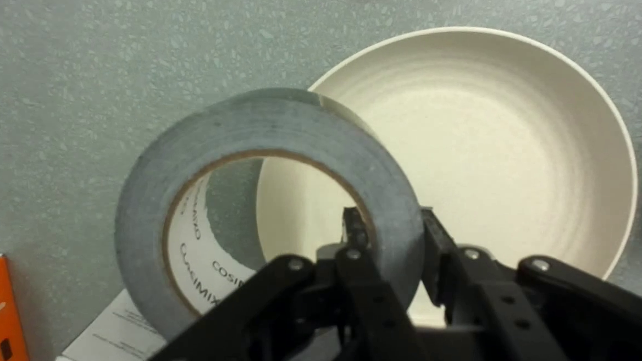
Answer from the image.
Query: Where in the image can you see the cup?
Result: I can't spot any cup.
